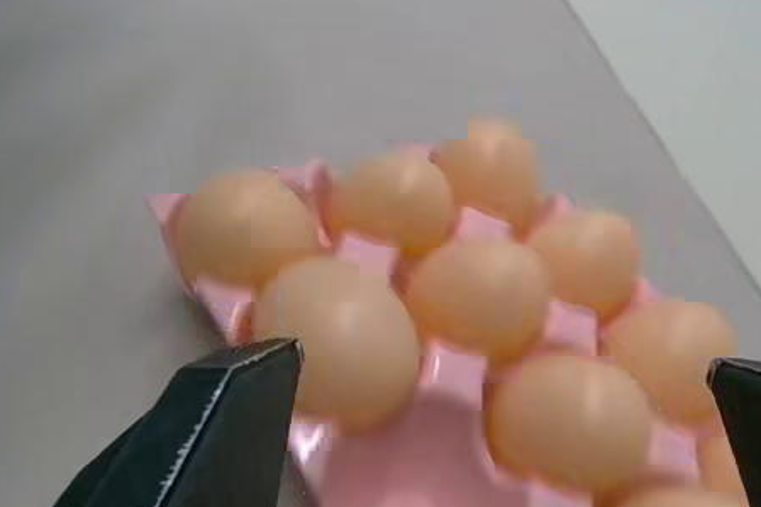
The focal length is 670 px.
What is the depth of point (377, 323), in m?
0.15
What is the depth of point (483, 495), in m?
0.15
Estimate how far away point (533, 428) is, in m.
0.15
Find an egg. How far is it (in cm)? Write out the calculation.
Location: (353, 328)
Edge pixels: (296, 265), (386, 419)
Size in pixels = √((386 − 296)² + (419 − 265)²) = 178 px
Real size ≈ 4.1 cm
Distance from the camera = focal length × real size ÷ size in pixels = 670 × 4.1 ÷ 178 = 15.4 cm
